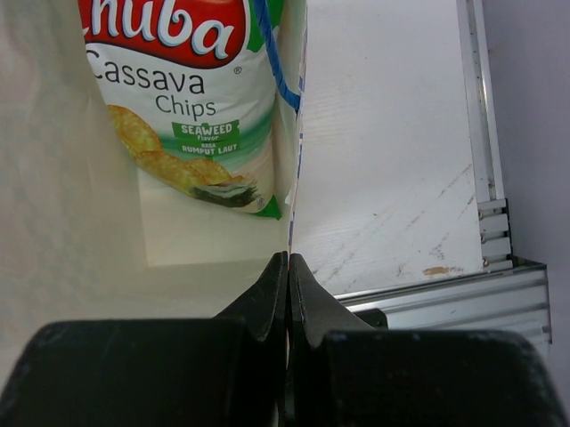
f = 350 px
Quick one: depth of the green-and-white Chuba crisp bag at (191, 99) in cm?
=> 23.3 centimetres
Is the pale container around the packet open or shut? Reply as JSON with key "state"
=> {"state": "open"}
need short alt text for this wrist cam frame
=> Cassava chips packet inside a pale container
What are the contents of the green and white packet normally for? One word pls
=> Eating
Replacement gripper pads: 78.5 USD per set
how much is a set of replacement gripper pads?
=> 78.5 USD
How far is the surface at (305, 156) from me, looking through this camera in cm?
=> 40.1 centimetres
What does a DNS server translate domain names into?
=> IP addresses
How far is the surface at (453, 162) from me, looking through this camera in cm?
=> 41.2 centimetres
